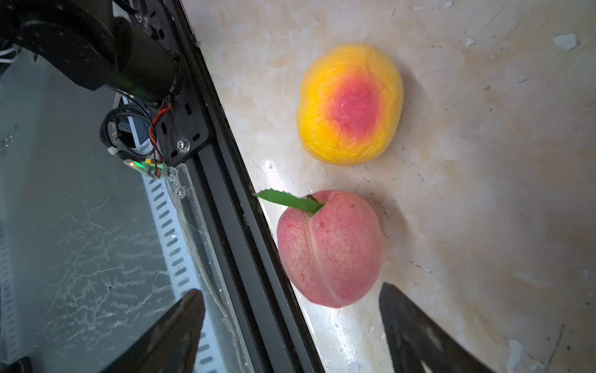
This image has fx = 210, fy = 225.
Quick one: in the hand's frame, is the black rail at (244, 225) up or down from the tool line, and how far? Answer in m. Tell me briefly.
Move the gripper 0.052 m down.
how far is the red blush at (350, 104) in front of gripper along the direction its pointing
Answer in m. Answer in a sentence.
The forward distance from the fingertips along the approach axis to the red blush at (350, 104) is 0.067 m.
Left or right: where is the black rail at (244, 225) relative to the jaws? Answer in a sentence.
Measured against the claw, the black rail at (244, 225) lies left.
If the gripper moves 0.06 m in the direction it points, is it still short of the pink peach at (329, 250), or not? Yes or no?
no
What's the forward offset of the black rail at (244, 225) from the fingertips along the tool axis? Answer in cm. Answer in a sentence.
The fingertips would draw even with the black rail at (244, 225) after a forward move of 11.8 cm.
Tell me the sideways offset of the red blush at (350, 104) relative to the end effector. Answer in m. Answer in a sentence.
Measured sideways from the fingers, the position of the red blush at (350, 104) is 0.033 m to the right.
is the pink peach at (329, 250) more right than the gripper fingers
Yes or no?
yes
